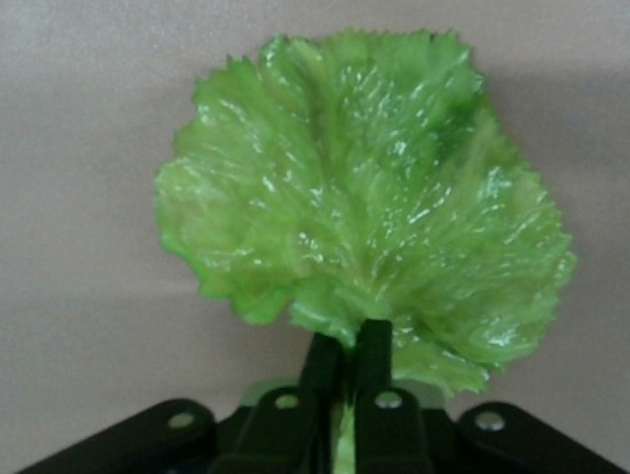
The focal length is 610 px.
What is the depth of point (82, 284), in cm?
18.7
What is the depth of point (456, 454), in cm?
11.0
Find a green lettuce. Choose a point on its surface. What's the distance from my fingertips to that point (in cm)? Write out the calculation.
Where the fingertips would meet: pixel (352, 378), depth ~ 16.4 cm
Green lettuce: pixel (345, 184), depth ~ 15.6 cm
Ahead = object depth - fingertip depth = 15.6 - 16.4 = -0.8 cm
Right of the fingertips ~ -0.1 cm
Down from the fingertips ~ -5.3 cm
Straight-line distance = sqrt(ahead**2 + right**2 + down**2) = sqrt((-0.8)**2 + (-0.1)**2 + (-5.3)**2) = 5.4 cm
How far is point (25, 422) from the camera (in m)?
0.193
